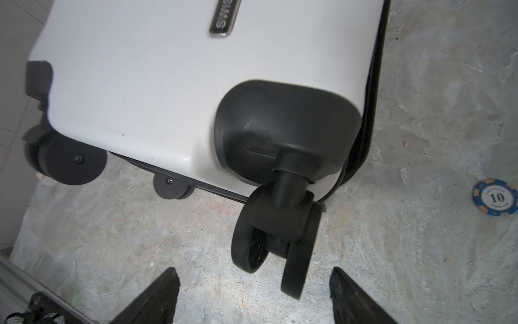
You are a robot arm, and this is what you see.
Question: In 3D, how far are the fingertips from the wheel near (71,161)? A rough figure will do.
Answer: The gap is 21 cm.

